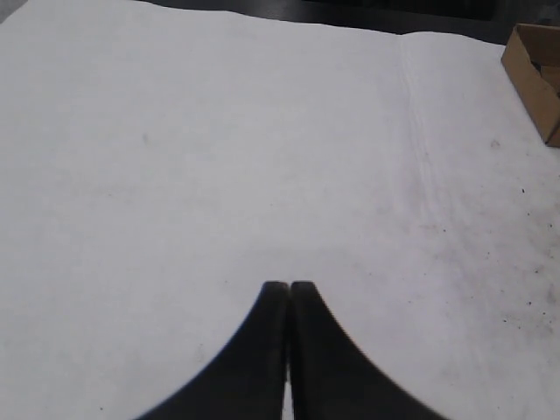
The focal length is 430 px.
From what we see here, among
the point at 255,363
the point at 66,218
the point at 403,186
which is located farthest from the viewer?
the point at 403,186

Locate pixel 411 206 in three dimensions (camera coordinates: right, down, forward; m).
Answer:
(0.089, 0.010, 0.296)

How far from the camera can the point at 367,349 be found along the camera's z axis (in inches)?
8.64

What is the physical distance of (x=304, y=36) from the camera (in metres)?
0.47

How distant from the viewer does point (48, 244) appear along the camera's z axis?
0.25 meters

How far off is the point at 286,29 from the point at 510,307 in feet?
1.18

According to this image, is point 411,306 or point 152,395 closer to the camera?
point 152,395

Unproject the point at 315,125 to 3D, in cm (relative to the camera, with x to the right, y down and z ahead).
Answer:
(2.8, -5.4, 35.4)

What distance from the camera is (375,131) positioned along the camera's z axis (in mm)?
354

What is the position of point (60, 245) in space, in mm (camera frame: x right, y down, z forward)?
(-127, 31, 252)

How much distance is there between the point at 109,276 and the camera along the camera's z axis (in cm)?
23.9

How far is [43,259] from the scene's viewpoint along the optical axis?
0.24 m

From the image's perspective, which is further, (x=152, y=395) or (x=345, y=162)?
(x=345, y=162)

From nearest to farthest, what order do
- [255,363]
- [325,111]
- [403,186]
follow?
[255,363]
[403,186]
[325,111]

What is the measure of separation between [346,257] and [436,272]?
0.05m

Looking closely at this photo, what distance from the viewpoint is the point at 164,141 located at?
0.33m

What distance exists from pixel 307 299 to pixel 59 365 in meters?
0.16

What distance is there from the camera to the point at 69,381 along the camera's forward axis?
19.9 cm

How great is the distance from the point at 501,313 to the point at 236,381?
217 mm

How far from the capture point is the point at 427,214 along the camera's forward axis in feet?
0.96

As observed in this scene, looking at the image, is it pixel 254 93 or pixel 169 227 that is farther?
pixel 254 93

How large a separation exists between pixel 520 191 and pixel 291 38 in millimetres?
274

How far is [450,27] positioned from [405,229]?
13.51 inches
